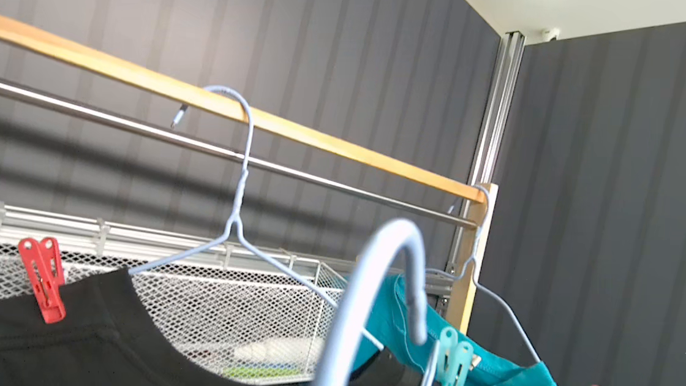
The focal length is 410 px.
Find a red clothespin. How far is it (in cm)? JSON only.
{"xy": [37, 252], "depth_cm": 26.7}
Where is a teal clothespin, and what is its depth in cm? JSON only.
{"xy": [454, 365], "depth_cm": 28.0}
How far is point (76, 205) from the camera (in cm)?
41.8
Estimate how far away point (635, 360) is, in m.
0.61
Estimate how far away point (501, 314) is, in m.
0.78
